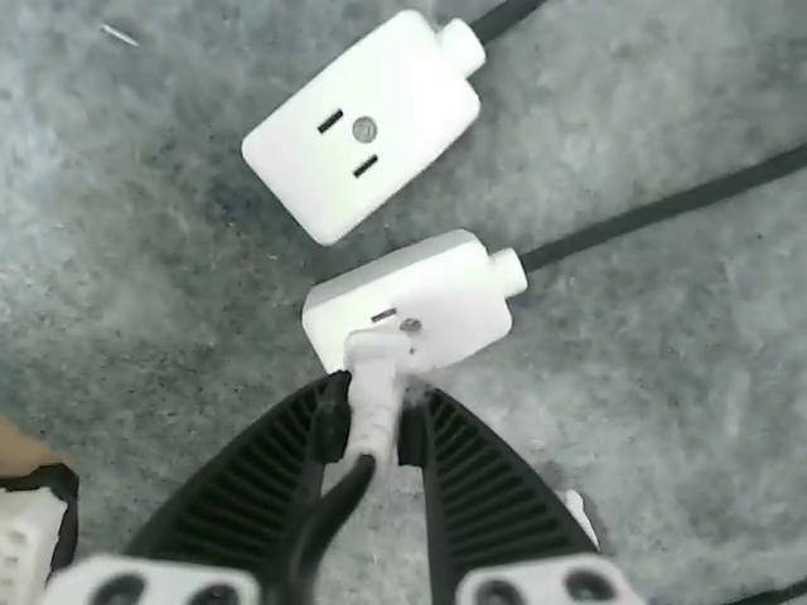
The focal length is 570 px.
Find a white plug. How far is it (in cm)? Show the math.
Pixel: (380, 114)
Opposite edges: (279, 199), (473, 35)
Size in pixels = √((473 - 279)² + (199 - 35)²) = 254 px
True size ≈ 5.7 cm
Distance from the camera = focal length × true size / size in pixels = 570 × 5.7 / 254 = 12.8 cm
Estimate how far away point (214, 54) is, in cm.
14.0
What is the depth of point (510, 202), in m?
0.152
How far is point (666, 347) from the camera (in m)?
0.166
